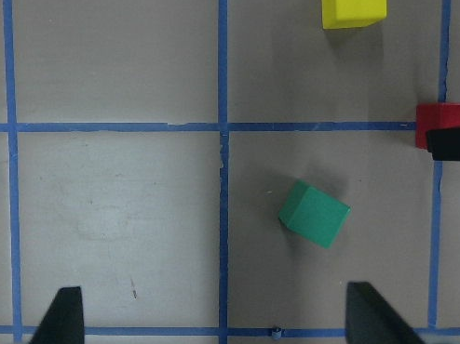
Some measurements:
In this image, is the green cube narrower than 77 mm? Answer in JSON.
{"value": true}
